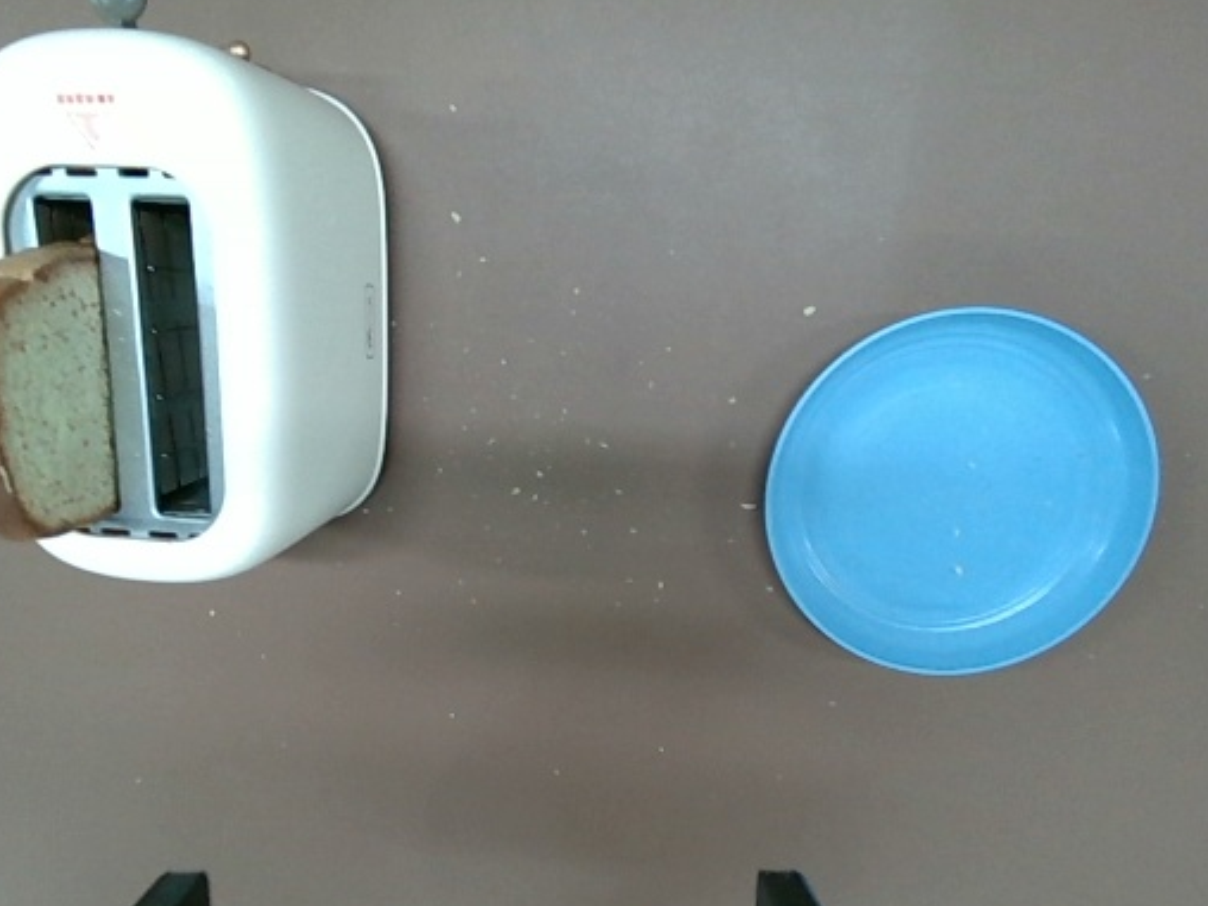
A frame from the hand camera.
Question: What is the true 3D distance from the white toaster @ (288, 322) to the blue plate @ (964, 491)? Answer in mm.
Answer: 358 mm

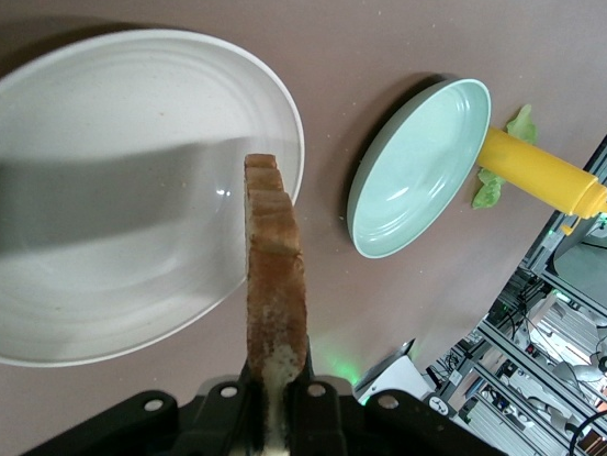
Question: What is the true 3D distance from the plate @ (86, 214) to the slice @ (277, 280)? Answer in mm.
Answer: 141 mm

